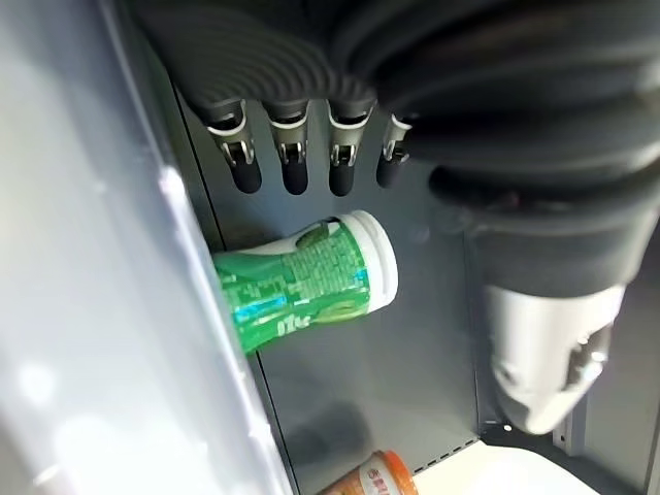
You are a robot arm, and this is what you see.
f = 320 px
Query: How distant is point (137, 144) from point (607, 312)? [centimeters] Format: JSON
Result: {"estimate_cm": 16.2}
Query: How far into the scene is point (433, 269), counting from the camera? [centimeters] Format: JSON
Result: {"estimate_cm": 38.7}
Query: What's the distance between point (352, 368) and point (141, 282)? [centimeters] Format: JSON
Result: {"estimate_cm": 28.4}
